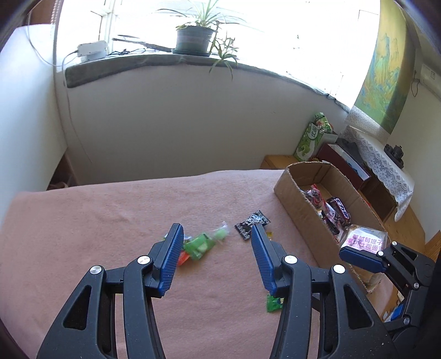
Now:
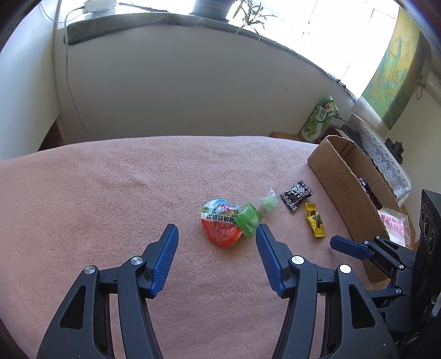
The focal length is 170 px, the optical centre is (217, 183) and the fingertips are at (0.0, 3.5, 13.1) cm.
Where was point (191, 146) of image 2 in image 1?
[164, 188]
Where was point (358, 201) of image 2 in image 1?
[315, 226]
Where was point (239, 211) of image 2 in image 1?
[190, 241]
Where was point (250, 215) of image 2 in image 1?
[199, 244]
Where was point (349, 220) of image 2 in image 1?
[311, 244]
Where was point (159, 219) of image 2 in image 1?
[135, 244]
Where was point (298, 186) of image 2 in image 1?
[254, 217]
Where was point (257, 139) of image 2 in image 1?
[224, 175]
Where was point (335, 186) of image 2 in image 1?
[297, 213]
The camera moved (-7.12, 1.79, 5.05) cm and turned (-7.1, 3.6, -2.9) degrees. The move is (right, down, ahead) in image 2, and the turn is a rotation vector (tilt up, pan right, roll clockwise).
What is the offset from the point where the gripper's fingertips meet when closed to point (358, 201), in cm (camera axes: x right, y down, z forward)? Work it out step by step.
Same point in image 1: (315, 226)
Lens distortion: too large to triangulate
Estimated depth ≈ 17.7 cm
Right of the camera ≈ 19.9 cm
Down from the camera ≈ 2.6 cm
Offset = (right, down, depth) - fingertips = (19.9, 2.6, 17.7) - (0.0, 3.5, 13.1) = (19.9, -0.9, 4.6) cm
Between the fingers? no
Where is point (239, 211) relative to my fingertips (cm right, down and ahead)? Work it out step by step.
Same point in image 1: (190, 241)
Lens distortion: small
With the camera's turn undone = (190, 241) rotated by (7.1, -3.6, 2.9) degrees = (178, 217)
Disparity in x = 178 - 239 = -61 px
Pixels from centre = 178 - 217 = -39 px
Depth = (focal length × move right - pixels from centre × move ahead) / disparity = (170 × (-7.12) - (-39) × 5.05) / (-61) = (-1210.4 - (-196.95)) / (-61) = -1013.45 / (-61) = 16.6 cm
Right of the camera ≈ 2.2 cm
Down from the camera ≈ 2.9 cm
Offset = (right, down, depth) - fingertips = (2.2, 2.9, 16.6) - (0.0, 3.5, 13.1) = (2.2, -0.6, 3.5) cm
Between the fingers? no
